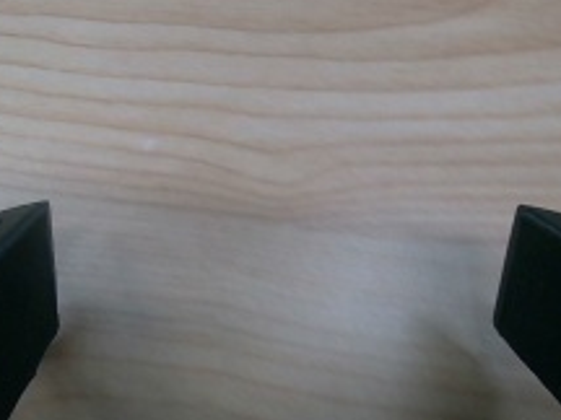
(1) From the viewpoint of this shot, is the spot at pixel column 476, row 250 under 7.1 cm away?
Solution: No.
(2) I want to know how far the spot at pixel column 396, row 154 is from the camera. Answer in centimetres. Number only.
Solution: 13.8
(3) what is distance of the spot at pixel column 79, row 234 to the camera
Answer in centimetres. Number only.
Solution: 11.5
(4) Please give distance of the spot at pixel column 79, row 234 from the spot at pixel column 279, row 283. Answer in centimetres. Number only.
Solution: 4.3
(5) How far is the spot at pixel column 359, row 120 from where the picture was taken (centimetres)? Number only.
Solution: 14.2
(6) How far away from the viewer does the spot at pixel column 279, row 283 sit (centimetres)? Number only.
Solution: 11.7
